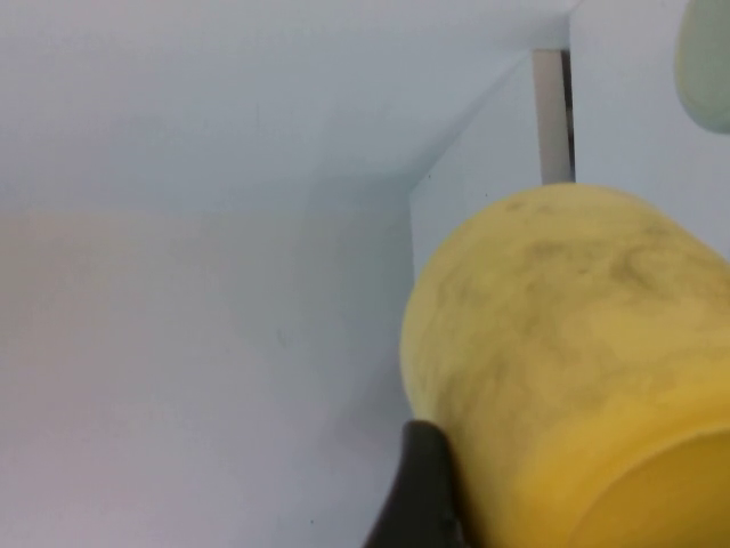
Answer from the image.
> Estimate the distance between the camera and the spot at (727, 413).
0.081 metres
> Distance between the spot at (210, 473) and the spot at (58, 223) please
0.516 metres
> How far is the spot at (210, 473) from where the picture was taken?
1.241 metres
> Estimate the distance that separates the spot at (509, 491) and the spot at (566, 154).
0.731 metres
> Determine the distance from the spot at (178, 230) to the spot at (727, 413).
1.256 metres
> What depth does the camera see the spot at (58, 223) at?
1.223 metres
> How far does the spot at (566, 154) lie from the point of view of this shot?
0.767 metres
